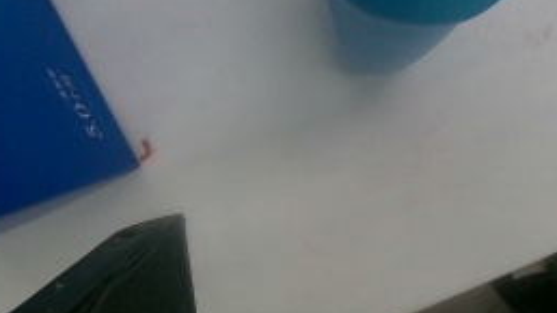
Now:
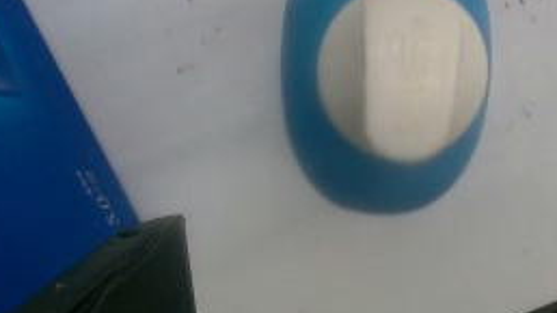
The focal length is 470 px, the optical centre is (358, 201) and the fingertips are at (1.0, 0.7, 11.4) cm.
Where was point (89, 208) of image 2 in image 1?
[65, 114]
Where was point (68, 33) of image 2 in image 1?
out of view
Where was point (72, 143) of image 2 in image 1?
[44, 40]
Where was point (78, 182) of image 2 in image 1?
[51, 83]
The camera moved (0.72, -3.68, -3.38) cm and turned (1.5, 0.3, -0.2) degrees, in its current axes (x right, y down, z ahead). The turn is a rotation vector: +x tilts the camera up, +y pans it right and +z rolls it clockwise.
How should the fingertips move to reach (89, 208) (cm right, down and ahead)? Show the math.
Match in image 1: (65, 114)
Lens distortion: small
Corrected for the turn = (65, 114) rotated by (-1.5, -0.3, 0.2) degrees = (63, 125)
Disparity in y = 125 - 208 = -83 px
Pixels from centre = 125 - 201 = -76 px
Depth = (focal length × move down - pixels from centre × move ahead) / disparity = (470 × (-3.68) - (-76) × (-3.38)) / (-83) = (-1729.6 - 256.88) / (-83) = -1986.48 / (-83) = 23.9 cm
Right of the camera ≈ -13.8 cm
Down from the camera ≈ 0.4 cm
From the fingertips = (right, down, depth) - fingertips = (-13.8, 0.4, 23.9) - (1.0, 0.7, 11.4) = (-14.8, -0.3, 12.5) cm
Between the fingers? no
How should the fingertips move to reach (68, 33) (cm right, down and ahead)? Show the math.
Match in image 1: out of view, so can't triangulate
Depth ≈ 25.7 cm
Right of the camera ≈ -16.1 cm
Down from the camera ≈ -9.3 cm
From the fingertips = (right, down, depth) - fingertips = (-16.1, -9.3, 25.7) - (1.0, 0.7, 11.4) = (-17.1, -10.0, 14.3) cm
Between the fingers? no
